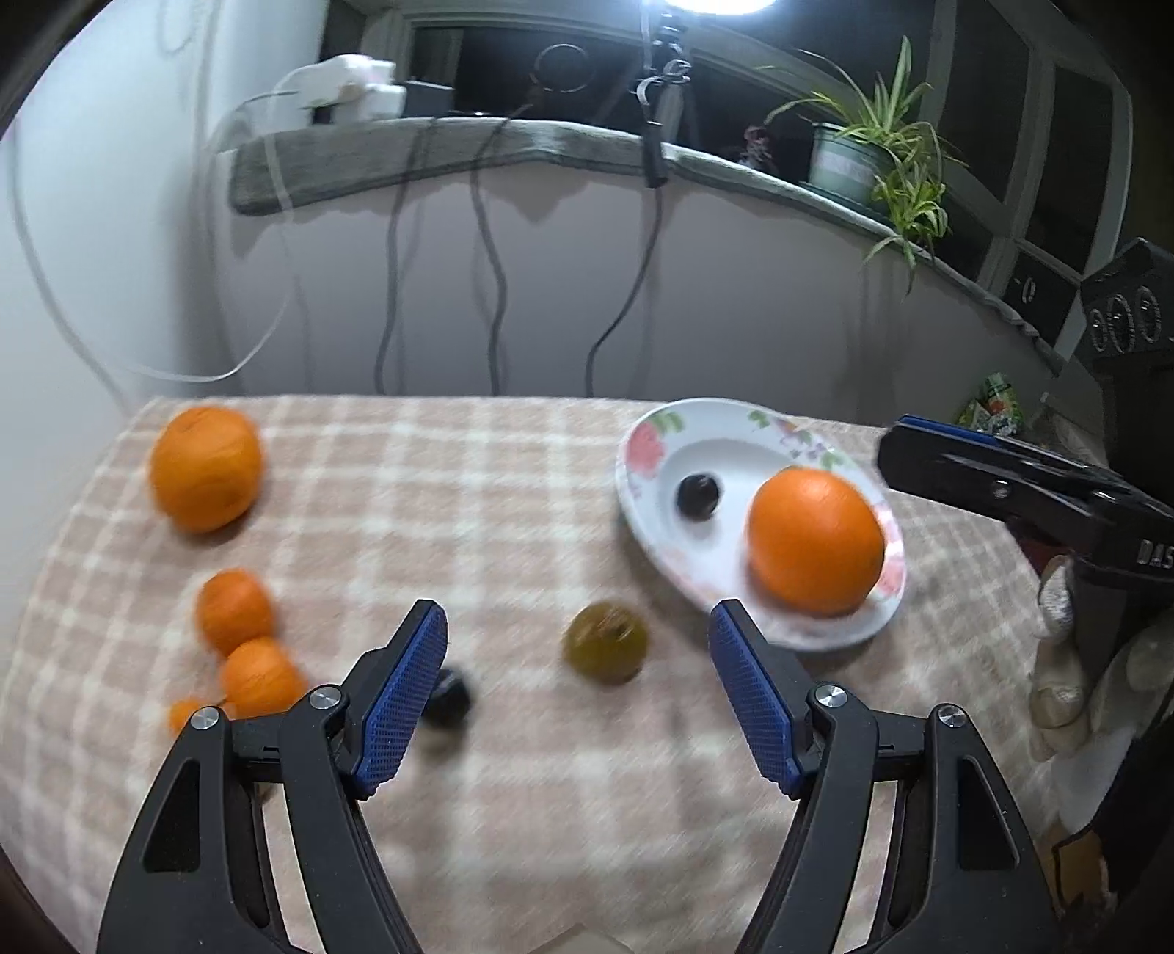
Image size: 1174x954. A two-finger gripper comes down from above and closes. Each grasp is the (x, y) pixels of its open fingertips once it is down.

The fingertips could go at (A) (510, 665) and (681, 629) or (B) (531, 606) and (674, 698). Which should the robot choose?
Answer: B

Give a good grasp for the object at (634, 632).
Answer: [[543, 623], [663, 675]]

